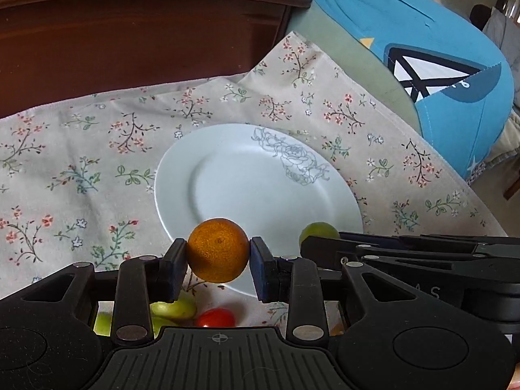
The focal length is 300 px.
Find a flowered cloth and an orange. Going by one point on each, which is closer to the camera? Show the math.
Flowered cloth: at (26, 195), depth ≈ 22.9 cm
Orange: at (219, 246), depth ≈ 13.8 cm
Compare the depths: 13.8 < 22.9
Closer to the camera: orange
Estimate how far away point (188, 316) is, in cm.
18.3
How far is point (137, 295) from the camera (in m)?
0.08
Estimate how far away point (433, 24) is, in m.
0.23
